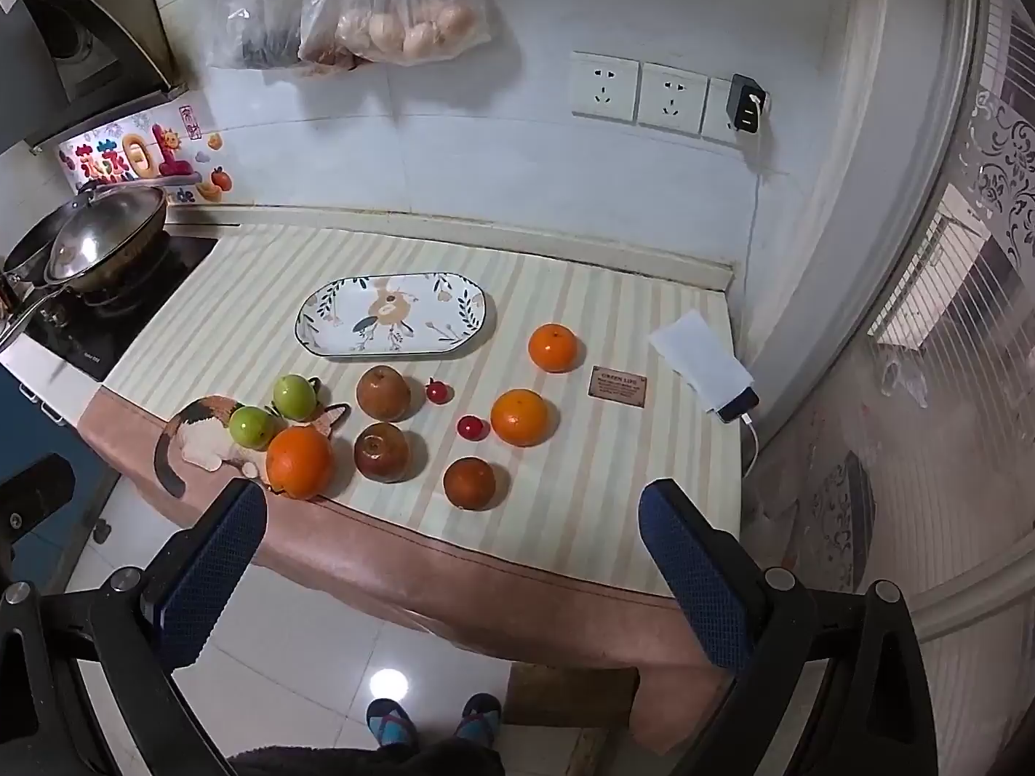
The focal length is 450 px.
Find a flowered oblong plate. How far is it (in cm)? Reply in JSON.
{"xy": [401, 314], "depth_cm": 66.0}
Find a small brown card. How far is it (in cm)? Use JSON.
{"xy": [614, 386], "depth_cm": 55.5}
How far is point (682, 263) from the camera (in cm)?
64.2
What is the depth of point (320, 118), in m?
0.659
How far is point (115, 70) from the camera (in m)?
0.535
